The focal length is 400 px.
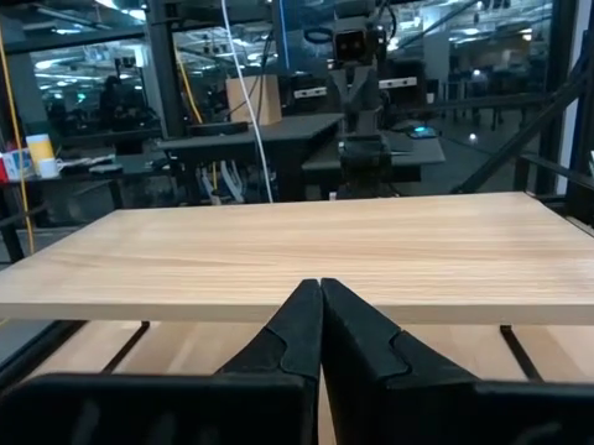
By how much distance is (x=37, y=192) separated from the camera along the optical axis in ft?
8.256

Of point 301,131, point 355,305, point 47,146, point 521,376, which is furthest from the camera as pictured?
point 47,146

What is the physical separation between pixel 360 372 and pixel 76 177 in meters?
2.774

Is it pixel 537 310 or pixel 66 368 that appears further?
pixel 66 368

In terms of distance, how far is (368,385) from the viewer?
67 millimetres

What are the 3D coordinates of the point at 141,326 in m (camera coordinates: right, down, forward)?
(-0.204, 0.137, 0.514)

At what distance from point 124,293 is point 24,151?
2.865 meters

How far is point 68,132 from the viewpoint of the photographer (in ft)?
10.561

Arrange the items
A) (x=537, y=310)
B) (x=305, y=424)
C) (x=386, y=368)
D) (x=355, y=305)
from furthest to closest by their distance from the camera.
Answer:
(x=537, y=310) → (x=355, y=305) → (x=386, y=368) → (x=305, y=424)

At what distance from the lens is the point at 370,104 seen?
22.78 inches

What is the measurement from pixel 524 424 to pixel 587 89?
0.798 m

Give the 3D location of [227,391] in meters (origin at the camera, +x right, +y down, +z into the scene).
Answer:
(-0.006, 0.014, 0.034)

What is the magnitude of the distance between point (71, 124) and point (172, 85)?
2.434 m

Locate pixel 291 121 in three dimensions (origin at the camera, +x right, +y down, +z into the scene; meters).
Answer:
(-0.021, -0.351, 1.400)

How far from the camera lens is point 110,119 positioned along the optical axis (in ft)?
10.467

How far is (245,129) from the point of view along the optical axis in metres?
1.283

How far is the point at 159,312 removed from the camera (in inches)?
8.90

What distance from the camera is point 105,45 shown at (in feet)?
10.192

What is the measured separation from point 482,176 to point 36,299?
0.701 m

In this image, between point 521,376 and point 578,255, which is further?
point 521,376

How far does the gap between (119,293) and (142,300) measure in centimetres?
2.4

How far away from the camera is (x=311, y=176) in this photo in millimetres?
1128

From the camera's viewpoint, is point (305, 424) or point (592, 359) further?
point (592, 359)
